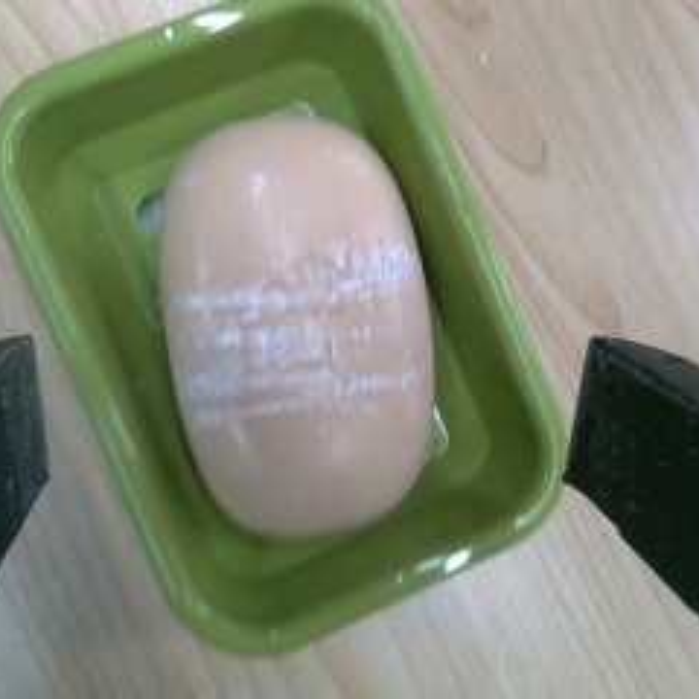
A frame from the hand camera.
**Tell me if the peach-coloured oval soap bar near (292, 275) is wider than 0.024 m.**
yes

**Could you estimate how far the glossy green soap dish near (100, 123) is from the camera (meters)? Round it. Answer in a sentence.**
The range from the camera to the glossy green soap dish near (100, 123) is 0.14 m.

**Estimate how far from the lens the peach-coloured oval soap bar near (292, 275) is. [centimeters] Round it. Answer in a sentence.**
The range from the camera to the peach-coloured oval soap bar near (292, 275) is 13 cm.

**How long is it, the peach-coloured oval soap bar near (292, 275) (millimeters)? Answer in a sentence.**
The longest side of the peach-coloured oval soap bar near (292, 275) is approximately 89 mm.

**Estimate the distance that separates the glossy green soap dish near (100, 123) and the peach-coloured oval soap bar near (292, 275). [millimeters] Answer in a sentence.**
The distance from the glossy green soap dish near (100, 123) to the peach-coloured oval soap bar near (292, 275) is 57 mm.

